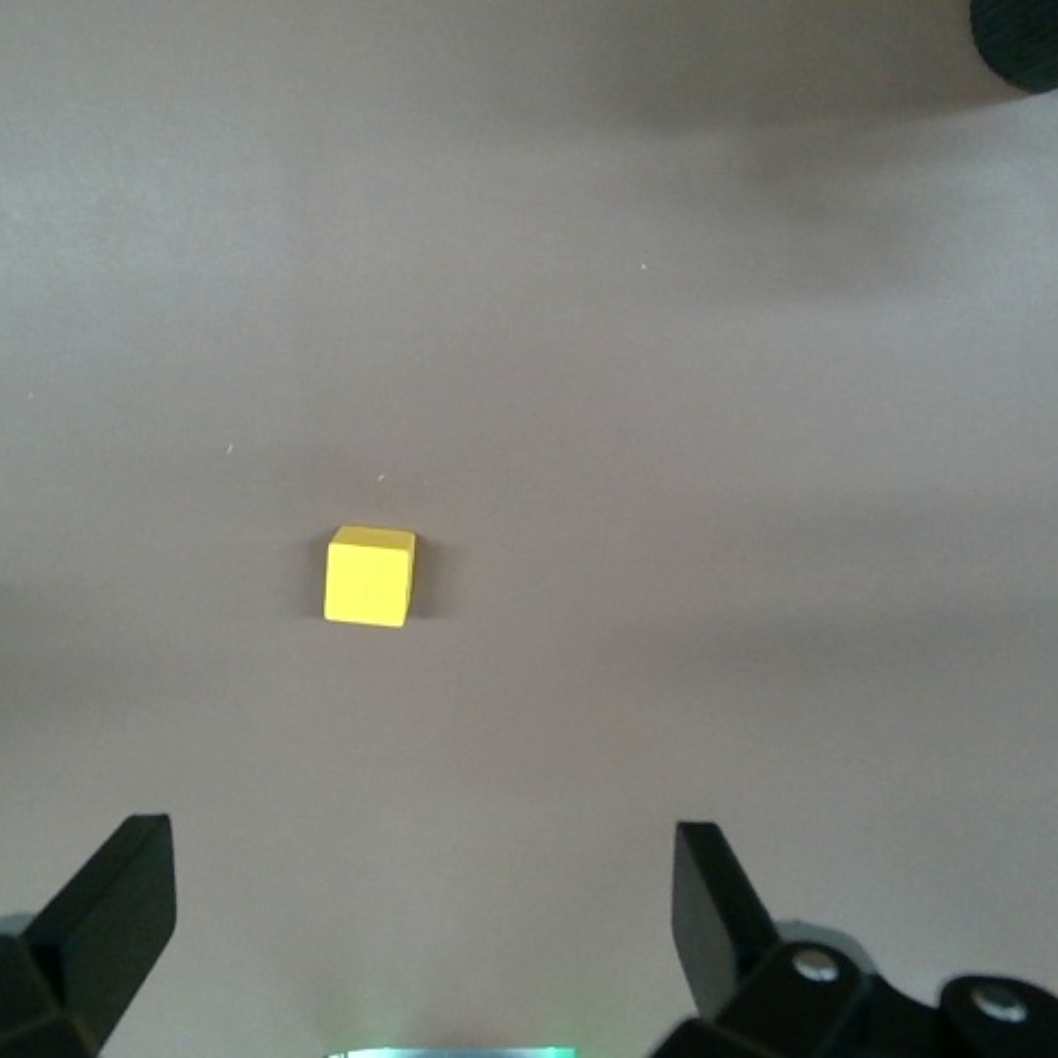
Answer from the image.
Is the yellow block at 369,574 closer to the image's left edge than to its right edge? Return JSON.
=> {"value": "yes"}
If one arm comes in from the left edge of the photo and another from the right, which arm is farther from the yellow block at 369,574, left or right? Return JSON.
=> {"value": "right"}
